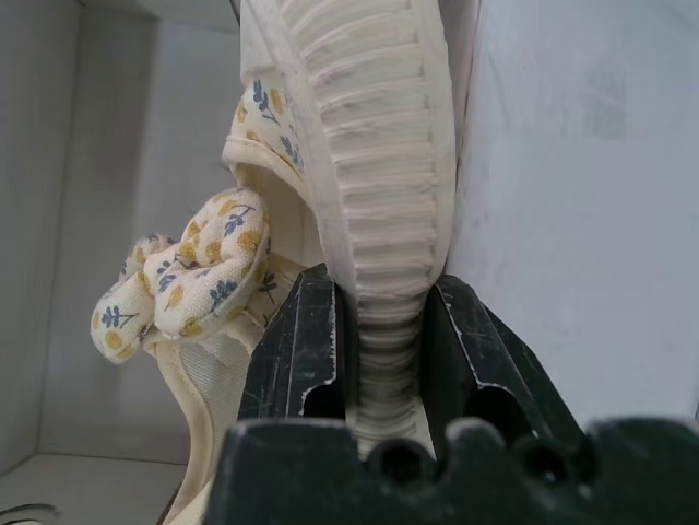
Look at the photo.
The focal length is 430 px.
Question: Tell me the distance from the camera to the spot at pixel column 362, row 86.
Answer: About 7 cm

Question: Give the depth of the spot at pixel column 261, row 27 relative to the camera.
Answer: About 7 cm

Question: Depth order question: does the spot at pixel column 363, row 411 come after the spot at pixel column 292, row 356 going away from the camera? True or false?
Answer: True

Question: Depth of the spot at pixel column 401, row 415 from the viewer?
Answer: About 9 cm

